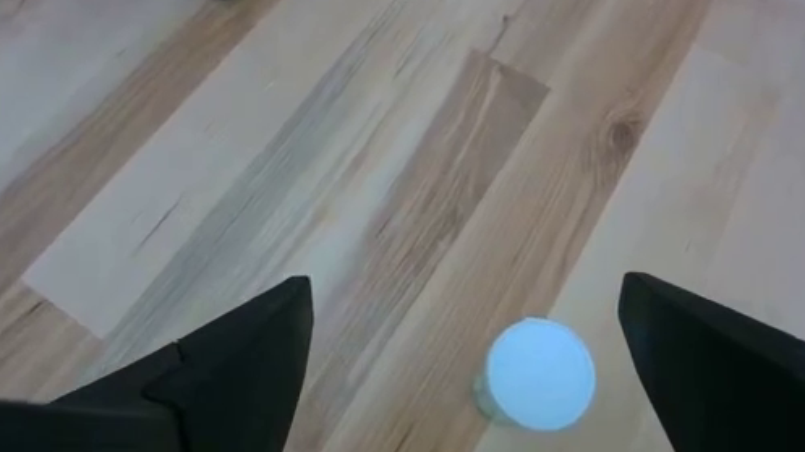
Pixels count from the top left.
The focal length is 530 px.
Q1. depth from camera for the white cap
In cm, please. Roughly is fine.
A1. 13 centimetres.

